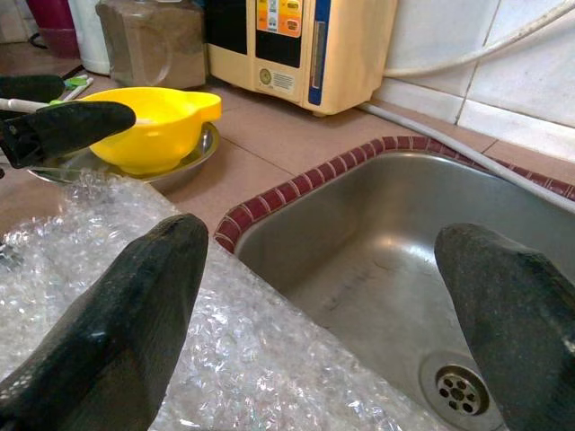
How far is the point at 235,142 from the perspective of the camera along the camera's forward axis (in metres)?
0.392

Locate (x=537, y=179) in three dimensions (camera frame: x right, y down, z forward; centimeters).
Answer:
(26.1, -3.3, 36.4)

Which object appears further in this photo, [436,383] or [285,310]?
[436,383]

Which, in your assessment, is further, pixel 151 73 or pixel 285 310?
pixel 151 73

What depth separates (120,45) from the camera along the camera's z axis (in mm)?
451

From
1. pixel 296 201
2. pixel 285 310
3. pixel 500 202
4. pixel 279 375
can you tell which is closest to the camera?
pixel 279 375

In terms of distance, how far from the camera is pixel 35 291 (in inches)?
6.89

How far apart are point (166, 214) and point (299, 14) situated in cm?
28.4

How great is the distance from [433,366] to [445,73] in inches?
13.82

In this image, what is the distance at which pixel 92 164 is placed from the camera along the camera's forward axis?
31.1 cm

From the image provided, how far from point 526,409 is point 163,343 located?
70 mm

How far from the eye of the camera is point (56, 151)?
20.7cm

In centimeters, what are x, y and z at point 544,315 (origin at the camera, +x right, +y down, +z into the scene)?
(4.5, 1.8, 6.1)

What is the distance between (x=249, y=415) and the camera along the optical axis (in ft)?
0.406

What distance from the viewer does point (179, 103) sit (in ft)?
1.151

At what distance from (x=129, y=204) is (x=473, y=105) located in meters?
0.421

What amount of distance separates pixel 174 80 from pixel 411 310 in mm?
416

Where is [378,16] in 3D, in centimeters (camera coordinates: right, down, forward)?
(10.6, -21.9, 40.1)

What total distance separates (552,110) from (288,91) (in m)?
0.297

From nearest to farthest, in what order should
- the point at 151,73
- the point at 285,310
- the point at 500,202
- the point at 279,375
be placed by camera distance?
1. the point at 279,375
2. the point at 285,310
3. the point at 500,202
4. the point at 151,73

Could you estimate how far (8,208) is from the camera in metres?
0.273

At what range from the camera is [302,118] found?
1.490 feet

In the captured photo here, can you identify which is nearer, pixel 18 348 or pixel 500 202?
pixel 18 348
